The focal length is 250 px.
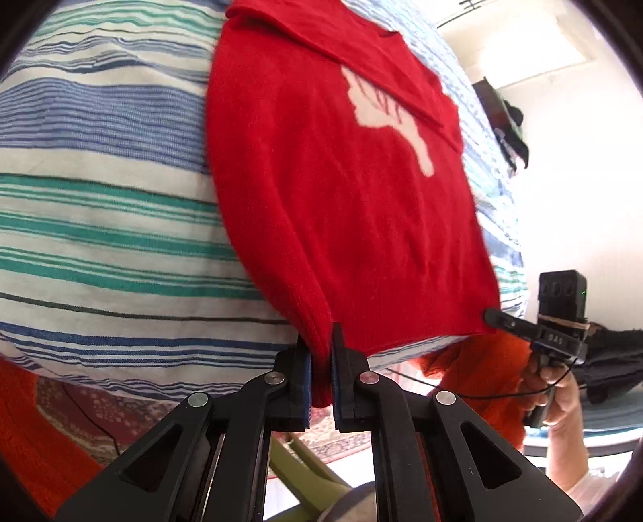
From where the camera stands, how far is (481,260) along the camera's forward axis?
26.3 cm

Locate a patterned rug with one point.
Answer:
(121,406)

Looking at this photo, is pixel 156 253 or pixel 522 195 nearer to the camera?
pixel 156 253

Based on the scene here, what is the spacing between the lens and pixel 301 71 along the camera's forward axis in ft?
0.497

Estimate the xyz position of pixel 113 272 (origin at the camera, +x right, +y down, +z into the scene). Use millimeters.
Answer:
(-91, 4, 82)

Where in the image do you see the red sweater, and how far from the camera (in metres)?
[342, 209], 0.152 metres

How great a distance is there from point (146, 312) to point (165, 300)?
0.038 ft

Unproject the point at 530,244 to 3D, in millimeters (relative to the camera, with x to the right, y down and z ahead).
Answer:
(1773, -164, 1507)

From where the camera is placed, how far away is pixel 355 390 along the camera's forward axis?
0.073 m

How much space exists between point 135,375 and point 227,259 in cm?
7.7

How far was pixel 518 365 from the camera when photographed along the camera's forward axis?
0.254 meters

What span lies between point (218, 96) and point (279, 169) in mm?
59

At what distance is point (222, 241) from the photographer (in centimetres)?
11.3

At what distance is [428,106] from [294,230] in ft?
0.897

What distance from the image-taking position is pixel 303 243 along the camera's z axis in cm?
13.4

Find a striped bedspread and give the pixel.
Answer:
(101, 201)

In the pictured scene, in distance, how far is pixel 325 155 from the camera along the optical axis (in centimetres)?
14.9

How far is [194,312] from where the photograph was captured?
0.105 metres

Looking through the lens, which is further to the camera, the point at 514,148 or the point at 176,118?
the point at 514,148

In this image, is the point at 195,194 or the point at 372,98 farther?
the point at 372,98
